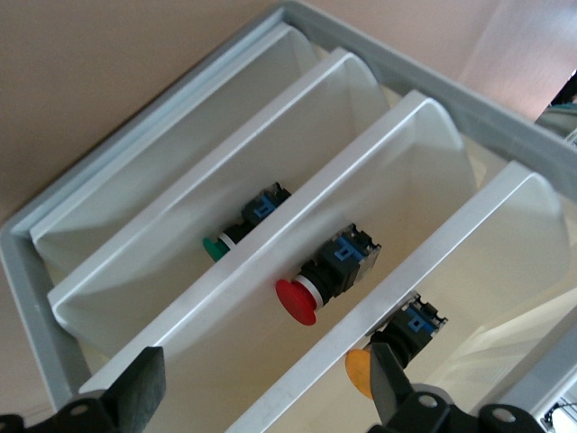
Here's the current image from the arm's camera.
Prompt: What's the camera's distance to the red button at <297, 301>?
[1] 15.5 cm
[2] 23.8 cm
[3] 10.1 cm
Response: 2

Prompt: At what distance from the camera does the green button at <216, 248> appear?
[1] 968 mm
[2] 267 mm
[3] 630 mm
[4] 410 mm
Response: 2

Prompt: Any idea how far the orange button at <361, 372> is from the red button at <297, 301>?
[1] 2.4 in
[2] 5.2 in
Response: 1

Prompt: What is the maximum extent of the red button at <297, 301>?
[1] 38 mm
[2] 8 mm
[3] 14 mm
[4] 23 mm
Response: 1

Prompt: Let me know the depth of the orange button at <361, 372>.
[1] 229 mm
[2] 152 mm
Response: 1

